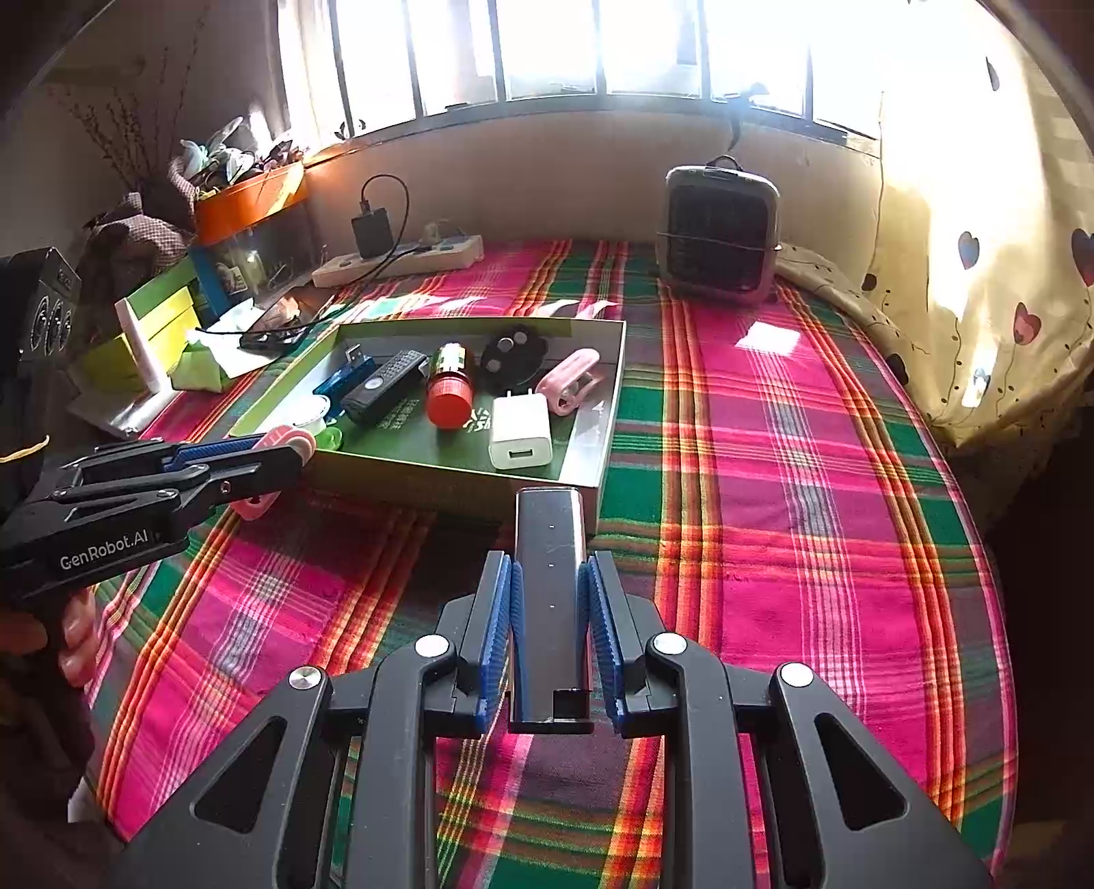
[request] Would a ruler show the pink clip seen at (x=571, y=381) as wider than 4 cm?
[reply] Nope.
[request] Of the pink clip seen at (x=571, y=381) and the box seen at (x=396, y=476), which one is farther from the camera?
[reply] The pink clip.
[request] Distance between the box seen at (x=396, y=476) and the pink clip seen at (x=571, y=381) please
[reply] 11.4 cm.
